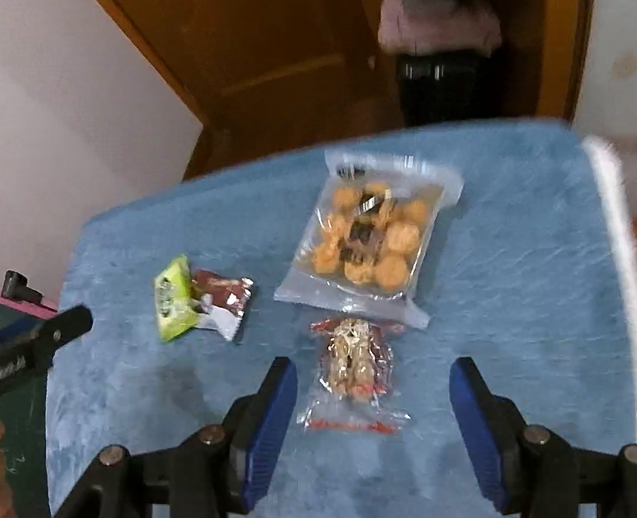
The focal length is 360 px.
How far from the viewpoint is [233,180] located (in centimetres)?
36.5

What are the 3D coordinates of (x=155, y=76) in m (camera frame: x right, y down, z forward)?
(-0.686, -0.732, 1.213)

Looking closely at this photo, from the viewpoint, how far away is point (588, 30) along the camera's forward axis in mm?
326

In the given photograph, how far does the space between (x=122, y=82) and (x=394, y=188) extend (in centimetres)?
129.2

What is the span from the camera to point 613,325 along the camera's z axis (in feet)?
0.567

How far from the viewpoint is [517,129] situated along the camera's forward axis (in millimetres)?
258

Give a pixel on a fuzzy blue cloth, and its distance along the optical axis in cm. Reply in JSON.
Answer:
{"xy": [518, 278], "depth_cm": 21.4}

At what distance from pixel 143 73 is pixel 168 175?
0.438m

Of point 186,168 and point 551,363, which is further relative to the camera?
point 186,168

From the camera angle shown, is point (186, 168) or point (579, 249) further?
point (186, 168)

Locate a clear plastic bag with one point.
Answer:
(372, 237)

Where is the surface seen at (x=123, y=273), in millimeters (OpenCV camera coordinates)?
(-237, 15, 387)

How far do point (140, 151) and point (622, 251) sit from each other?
1404 millimetres

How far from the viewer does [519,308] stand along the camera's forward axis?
20.7 centimetres

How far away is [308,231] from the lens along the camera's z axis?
0.834 feet

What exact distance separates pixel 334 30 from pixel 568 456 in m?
1.286

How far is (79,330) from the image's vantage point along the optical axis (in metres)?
0.189

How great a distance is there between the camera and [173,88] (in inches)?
51.24

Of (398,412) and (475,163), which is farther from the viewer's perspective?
(475,163)
